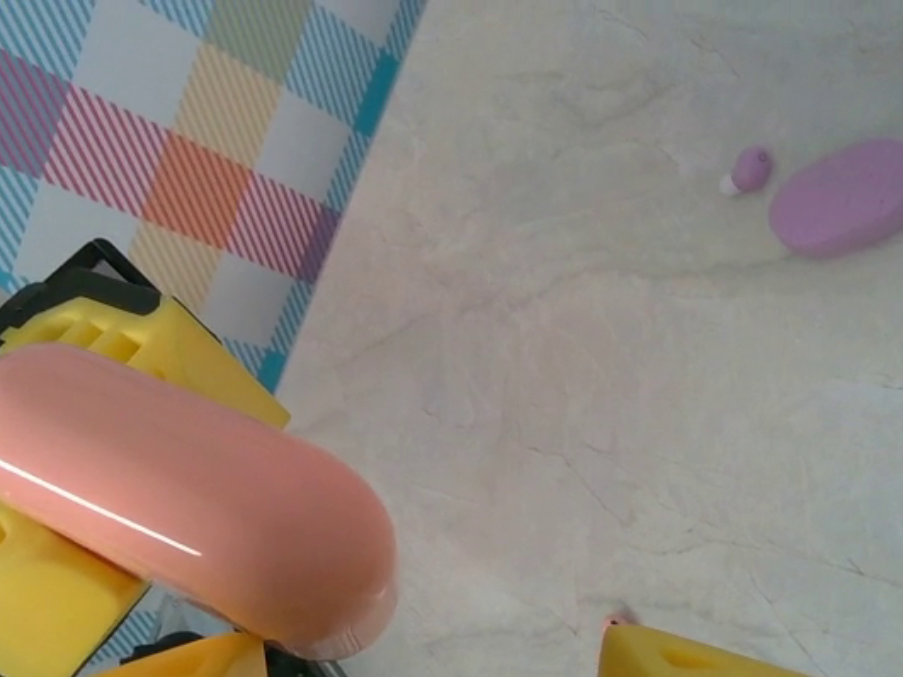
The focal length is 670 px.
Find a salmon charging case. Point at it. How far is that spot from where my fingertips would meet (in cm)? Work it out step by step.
Where the fingertips would meet: at (429, 662), depth ~ 9.3 cm
Salmon charging case: at (228, 511), depth ~ 7.3 cm
Ahead = object depth - fingertip depth = 7.3 - 9.3 = -2.0 cm
Right of the fingertips ~ -2.2 cm
Down from the fingertips ~ -2.4 cm
Total distance = sqrt(ahead**2 + right**2 + down**2) = sqrt((-2.0)**2 + (-2.2)**2 + (-2.4)**2) = 3.8 cm
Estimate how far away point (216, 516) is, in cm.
7.3
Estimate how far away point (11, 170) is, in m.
0.569
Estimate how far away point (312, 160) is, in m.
0.716
